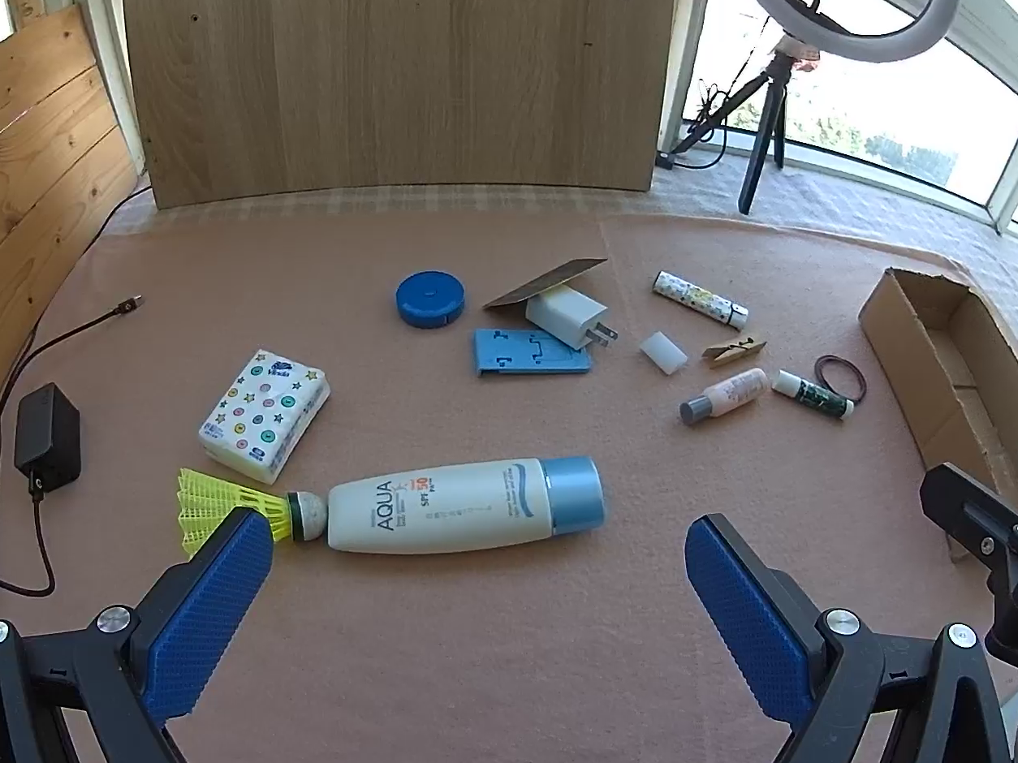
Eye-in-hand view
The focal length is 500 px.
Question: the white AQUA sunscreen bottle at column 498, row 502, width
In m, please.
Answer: Maybe 0.044 meters.

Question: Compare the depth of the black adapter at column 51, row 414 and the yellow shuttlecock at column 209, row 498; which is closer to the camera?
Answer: The yellow shuttlecock, by the look of it.

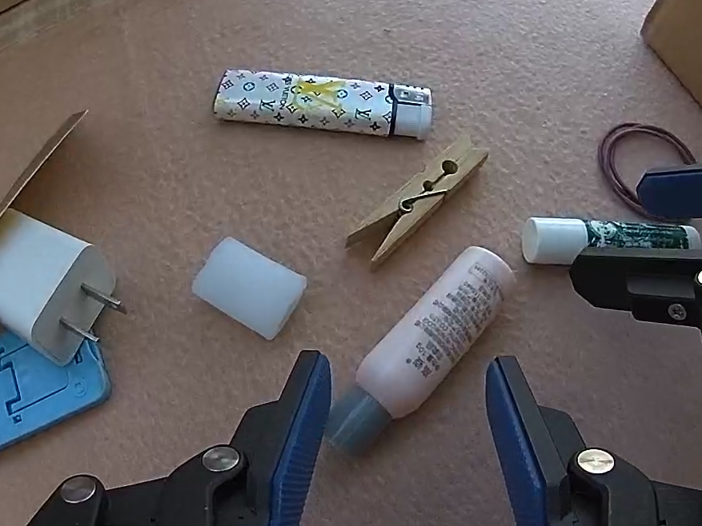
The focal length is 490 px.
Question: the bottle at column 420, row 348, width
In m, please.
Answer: Maybe 0.019 meters.

